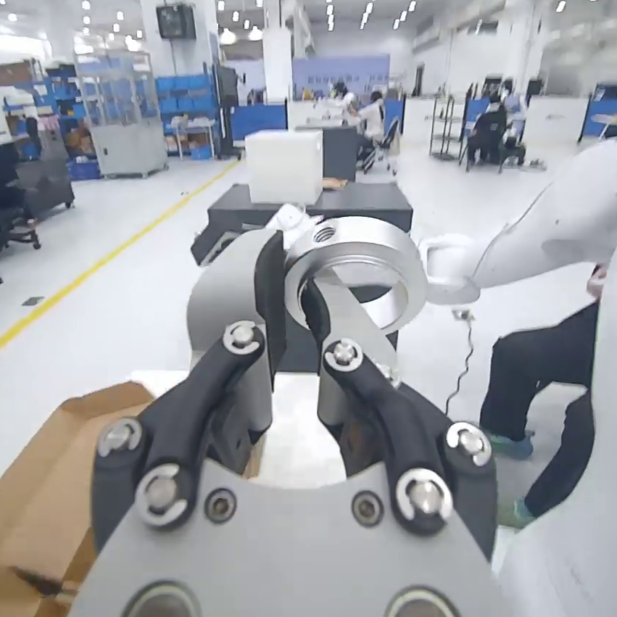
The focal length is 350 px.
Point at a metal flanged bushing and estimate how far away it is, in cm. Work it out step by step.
Position in the image: (367, 253)
Edges: (286, 269), (426, 279)
Size in pixels = √((426 − 286)² + (279 − 269)²) = 140 px
Actual size ≈ 5.0 cm
Depth = focal length × actual size / size in pixels = 350 × 5.0 / 140 = 12.5 cm
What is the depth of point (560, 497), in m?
0.905
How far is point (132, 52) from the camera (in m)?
5.930
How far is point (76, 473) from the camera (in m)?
0.583
